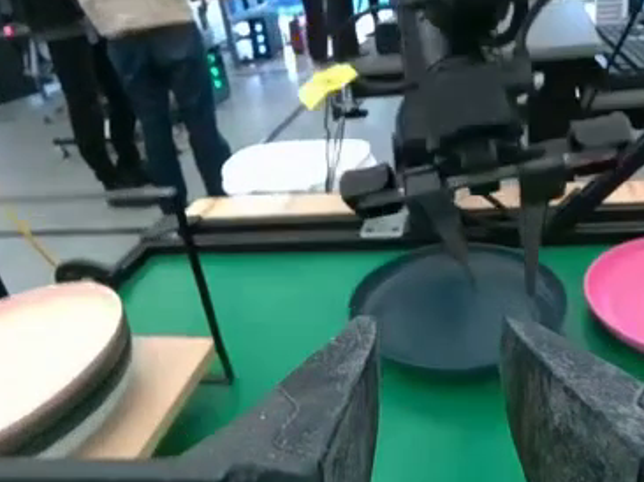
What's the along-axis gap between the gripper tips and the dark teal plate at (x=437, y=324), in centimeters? About 37.2 cm.
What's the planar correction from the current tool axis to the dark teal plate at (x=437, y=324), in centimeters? Right 3.3 cm, then down 18.7 cm.
